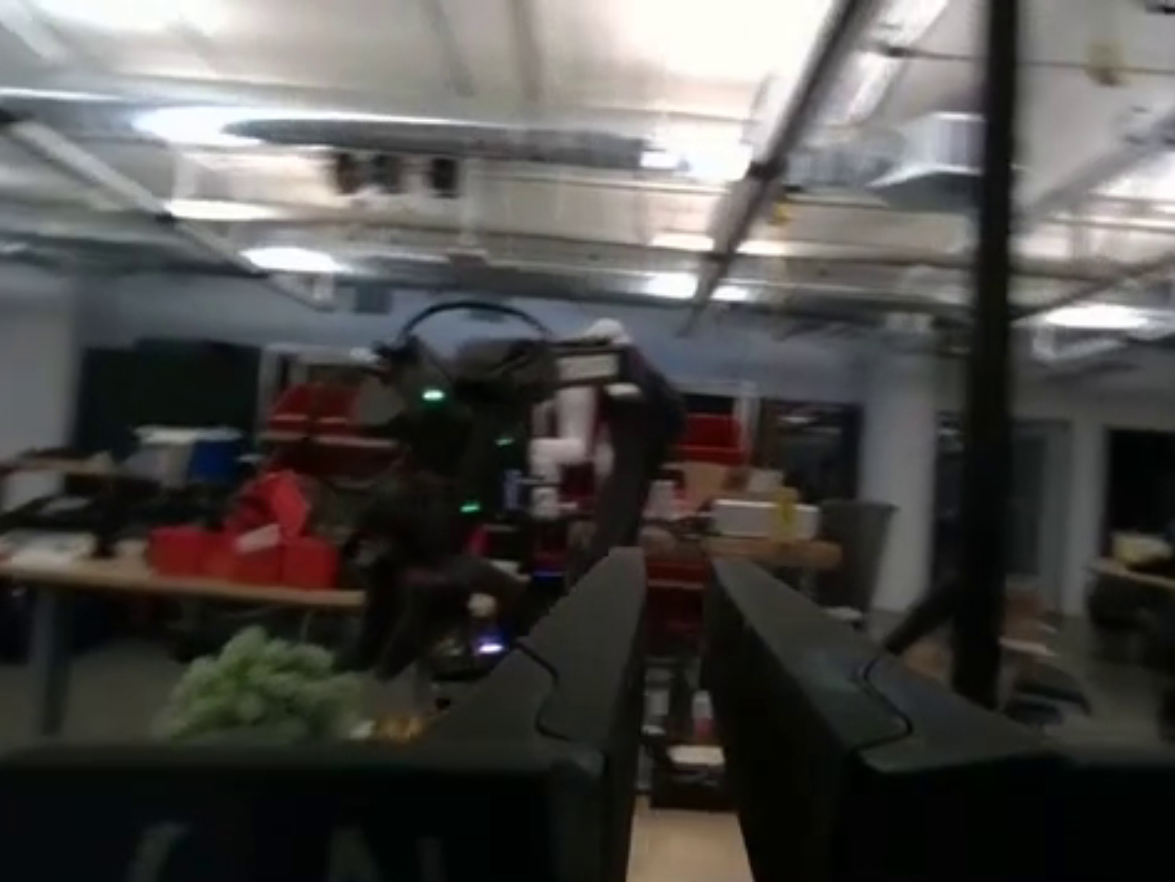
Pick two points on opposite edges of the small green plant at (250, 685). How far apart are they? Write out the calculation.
Real size: about 14.5 cm
Opposite edges: (179, 682), (358, 691)
Size in the image = sqrt((358 - 179)^2 + (691 - 682)^2) = 179 px
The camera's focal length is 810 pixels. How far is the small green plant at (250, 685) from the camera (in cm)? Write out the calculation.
Depth = focal length * real size / size in the image = 810 * 14.5 / 179 = 65.6 cm
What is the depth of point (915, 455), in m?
5.29
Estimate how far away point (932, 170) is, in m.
3.35
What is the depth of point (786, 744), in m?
0.07
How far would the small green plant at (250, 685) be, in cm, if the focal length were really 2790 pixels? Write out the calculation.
Depth = focal length * real size / size in the image = 2790 * 14.5 / 179 = 226.0 cm
